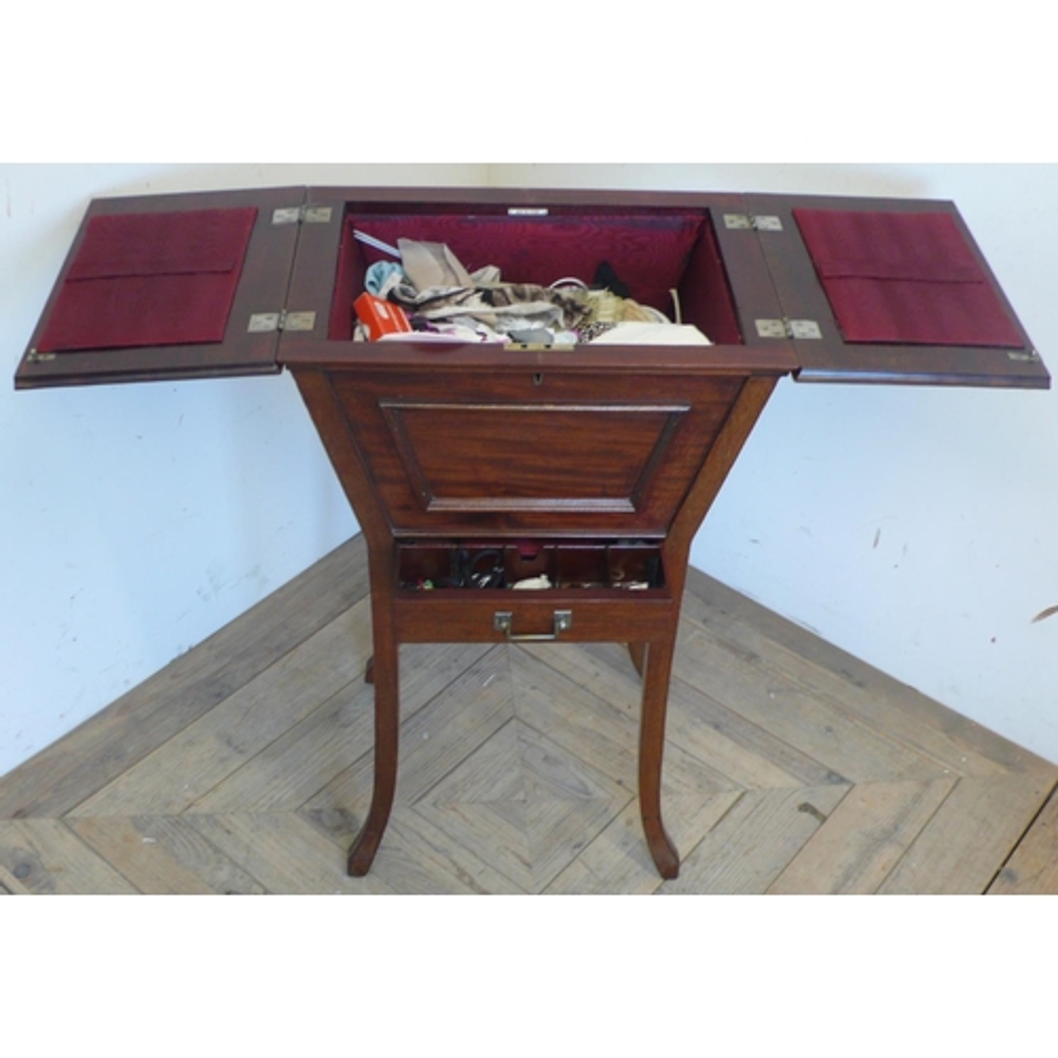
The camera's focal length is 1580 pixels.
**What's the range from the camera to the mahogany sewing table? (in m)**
1.54 metres.

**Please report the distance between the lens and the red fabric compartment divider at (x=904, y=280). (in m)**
1.62 metres.

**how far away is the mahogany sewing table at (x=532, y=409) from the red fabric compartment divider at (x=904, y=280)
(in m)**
0.41 metres.

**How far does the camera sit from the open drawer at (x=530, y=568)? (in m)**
1.80 metres.

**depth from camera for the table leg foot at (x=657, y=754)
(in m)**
1.81 metres.

